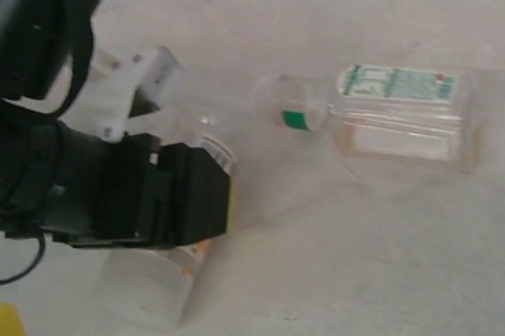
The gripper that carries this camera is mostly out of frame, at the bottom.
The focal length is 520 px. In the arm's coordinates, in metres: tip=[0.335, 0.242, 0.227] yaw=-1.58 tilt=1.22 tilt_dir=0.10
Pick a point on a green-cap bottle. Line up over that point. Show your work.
Green-cap bottle: at (403, 116)
Where the gripper would land: below the image
Offset right in the image ≈ 0.037 m
Offset up in the image ≈ 0.196 m
Image right, in the arm's axes = (cos(yaw), sin(yaw)) = (cos(-1.58), sin(-1.58)) = (-0.009, -1.000)
Image up, in the arm's axes = (-sin(yaw), cos(yaw)) = (1.000, -0.009)
Move = offset right · image right + offset up · image up = 0.037 · (-0.009, -1.000) + 0.196 · (1.000, -0.009) = (0.196, -0.039) m
Target = tip + move = (0.335, 0.242) + (0.196, -0.039) = (0.531, 0.203) m
Length of the move = √(0.196² + (-0.039)²) = 0.200 m
Already lined up (within 0.02 m)? 0.200 ≥ 0.02, so no
